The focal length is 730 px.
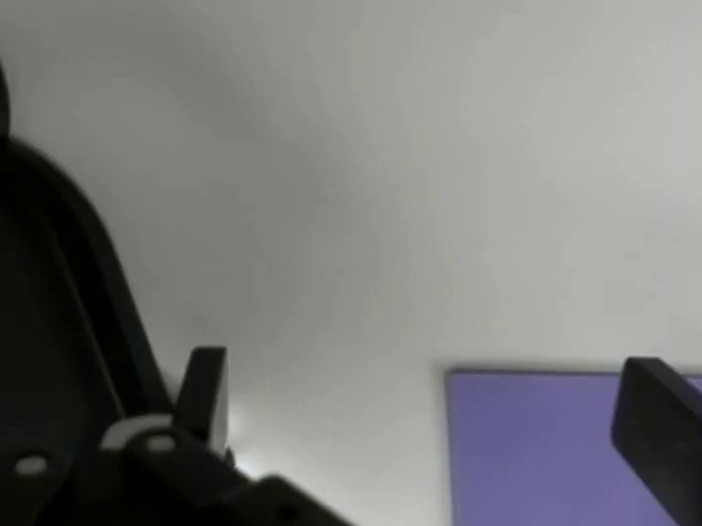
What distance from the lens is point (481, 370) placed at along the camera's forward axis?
26.9 cm

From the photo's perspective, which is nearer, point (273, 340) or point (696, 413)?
point (696, 413)

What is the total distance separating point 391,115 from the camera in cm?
26.0

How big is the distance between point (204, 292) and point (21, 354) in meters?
0.08

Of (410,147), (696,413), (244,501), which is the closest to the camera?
(244,501)

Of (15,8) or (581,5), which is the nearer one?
(581,5)

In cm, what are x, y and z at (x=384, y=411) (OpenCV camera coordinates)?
(1.2, 5.8, 28.1)

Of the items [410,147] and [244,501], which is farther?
[410,147]

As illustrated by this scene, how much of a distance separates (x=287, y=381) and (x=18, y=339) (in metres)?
0.11

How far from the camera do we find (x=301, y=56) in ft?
0.87

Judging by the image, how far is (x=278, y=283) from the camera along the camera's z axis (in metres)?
0.28

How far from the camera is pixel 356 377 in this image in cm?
28.1

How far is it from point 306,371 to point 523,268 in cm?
9.1

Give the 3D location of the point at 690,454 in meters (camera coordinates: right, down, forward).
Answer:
(0.061, 0.035, 0.136)

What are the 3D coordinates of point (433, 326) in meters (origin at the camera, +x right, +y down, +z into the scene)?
(0.030, 0.024, 0.270)

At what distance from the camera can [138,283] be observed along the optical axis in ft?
0.98

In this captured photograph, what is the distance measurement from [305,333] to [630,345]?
11.5cm

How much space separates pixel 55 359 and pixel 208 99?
0.12m

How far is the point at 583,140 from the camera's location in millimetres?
246

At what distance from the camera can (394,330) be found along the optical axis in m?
0.27

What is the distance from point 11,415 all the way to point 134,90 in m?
0.14

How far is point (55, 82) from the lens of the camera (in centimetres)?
29.1

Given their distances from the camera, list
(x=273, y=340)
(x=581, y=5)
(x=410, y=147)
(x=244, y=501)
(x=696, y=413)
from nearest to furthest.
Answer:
(x=244, y=501) → (x=696, y=413) → (x=581, y=5) → (x=410, y=147) → (x=273, y=340)
